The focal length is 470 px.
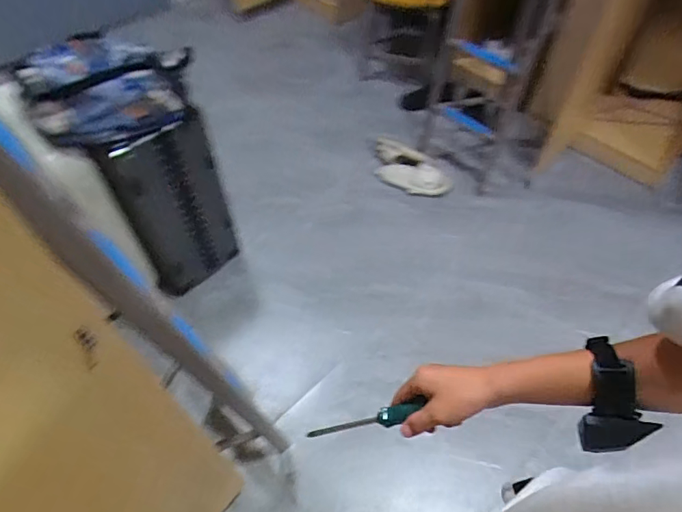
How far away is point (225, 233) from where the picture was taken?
4.929 feet

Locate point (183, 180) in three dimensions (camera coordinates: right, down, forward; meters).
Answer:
(-0.413, -0.199, 1.256)

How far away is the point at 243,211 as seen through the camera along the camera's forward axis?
166.5cm

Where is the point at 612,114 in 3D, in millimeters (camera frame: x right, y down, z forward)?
(1138, -591, 1889)

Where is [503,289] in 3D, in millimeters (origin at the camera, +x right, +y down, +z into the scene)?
(540, 111, 1522)

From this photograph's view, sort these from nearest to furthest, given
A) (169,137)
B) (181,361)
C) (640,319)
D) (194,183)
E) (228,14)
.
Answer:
(181,361)
(169,137)
(194,183)
(640,319)
(228,14)

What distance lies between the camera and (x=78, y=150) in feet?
3.666

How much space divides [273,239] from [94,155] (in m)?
0.644

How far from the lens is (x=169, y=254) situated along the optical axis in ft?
4.626

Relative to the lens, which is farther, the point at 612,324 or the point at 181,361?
the point at 612,324

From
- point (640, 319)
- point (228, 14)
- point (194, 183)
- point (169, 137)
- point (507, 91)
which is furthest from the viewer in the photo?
point (228, 14)

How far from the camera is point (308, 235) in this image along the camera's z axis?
1.681 m

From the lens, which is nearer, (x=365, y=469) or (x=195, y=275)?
(x=365, y=469)

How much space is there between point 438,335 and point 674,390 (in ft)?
3.466

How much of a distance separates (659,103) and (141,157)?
83.19 inches

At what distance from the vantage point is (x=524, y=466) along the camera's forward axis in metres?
1.212

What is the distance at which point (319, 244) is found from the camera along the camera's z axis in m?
1.653

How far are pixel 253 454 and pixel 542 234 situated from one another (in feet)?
3.989

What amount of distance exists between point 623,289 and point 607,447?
1291 mm

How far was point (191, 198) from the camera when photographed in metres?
1.304

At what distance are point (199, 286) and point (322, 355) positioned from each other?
1.460 ft

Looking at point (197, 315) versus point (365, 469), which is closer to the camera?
point (365, 469)

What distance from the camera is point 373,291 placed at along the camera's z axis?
5.066 feet
